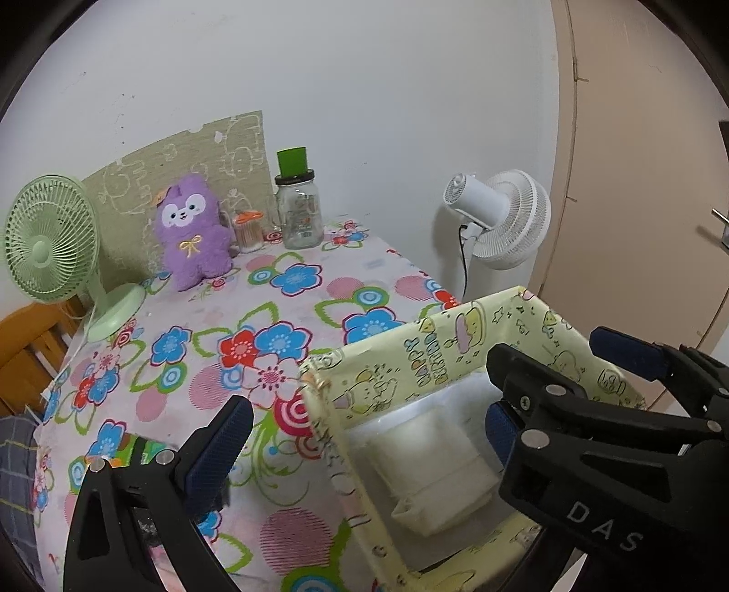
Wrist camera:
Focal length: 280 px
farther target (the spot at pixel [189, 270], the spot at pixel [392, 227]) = the spot at pixel [392, 227]
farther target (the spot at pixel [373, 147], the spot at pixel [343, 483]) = the spot at pixel [373, 147]
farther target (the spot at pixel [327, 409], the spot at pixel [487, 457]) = the spot at pixel [487, 457]
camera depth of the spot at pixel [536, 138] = 74.7 cm
